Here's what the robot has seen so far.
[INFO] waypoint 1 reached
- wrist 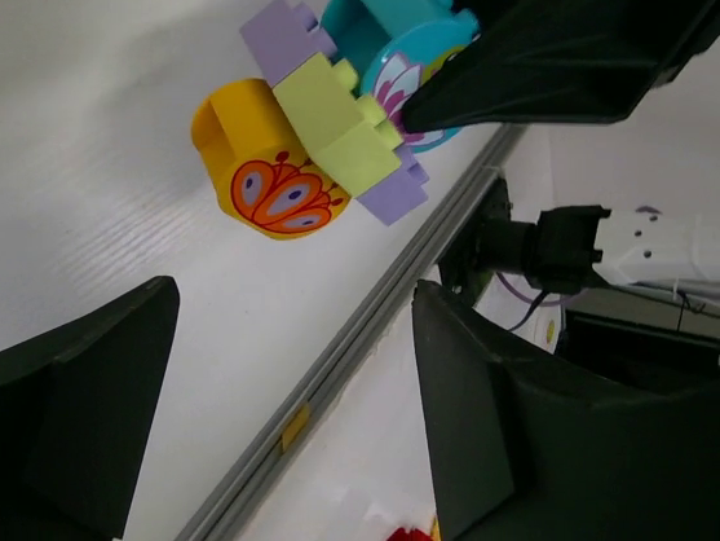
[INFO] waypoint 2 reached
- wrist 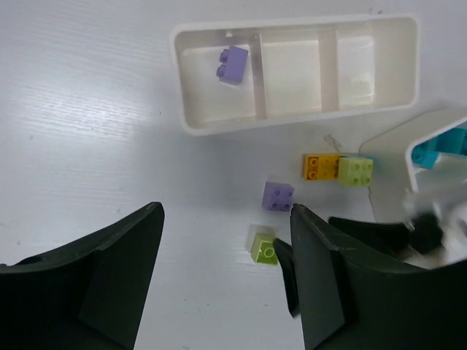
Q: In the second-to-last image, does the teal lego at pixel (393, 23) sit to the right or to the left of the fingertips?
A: right
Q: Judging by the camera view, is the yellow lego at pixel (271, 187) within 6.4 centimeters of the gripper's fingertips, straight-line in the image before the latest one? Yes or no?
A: yes
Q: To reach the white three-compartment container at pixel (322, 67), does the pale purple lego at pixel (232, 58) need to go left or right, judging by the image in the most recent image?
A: right
